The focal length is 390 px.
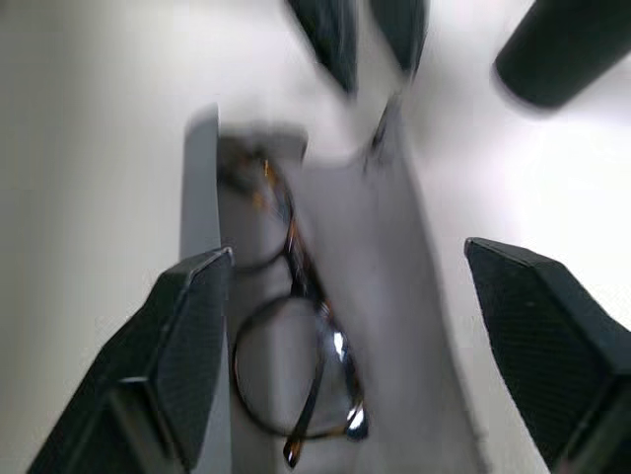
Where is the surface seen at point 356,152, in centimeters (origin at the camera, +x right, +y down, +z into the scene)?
(2.5, -4.4, 20.9)

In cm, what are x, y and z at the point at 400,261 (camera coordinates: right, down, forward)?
(4.3, 1.2, 18.8)

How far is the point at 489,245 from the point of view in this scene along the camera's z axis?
3.67 inches

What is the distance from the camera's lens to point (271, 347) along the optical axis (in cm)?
16.0

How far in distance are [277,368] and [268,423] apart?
2.0 cm

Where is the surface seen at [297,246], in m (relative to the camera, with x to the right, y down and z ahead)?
(-0.006, 0.005, 0.181)

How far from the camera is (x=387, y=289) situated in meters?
0.180

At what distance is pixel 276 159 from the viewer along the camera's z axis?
19.7cm

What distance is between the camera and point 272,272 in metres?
0.173

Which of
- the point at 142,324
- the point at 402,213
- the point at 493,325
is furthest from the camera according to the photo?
the point at 402,213

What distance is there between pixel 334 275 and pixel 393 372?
0.160ft

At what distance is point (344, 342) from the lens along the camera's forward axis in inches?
6.56

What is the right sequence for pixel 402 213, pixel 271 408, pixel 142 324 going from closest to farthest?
pixel 142 324 < pixel 271 408 < pixel 402 213

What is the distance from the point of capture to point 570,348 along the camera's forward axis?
0.203 ft

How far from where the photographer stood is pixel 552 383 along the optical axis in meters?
0.066

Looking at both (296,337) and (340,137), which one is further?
(340,137)

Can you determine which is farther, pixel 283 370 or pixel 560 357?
pixel 283 370

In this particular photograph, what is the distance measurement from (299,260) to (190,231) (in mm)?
49

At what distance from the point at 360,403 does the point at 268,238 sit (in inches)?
3.16

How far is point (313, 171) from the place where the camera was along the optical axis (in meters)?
0.199

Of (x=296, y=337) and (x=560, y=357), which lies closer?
(x=560, y=357)

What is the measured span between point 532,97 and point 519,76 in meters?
0.017

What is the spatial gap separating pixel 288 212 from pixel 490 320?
0.376 ft
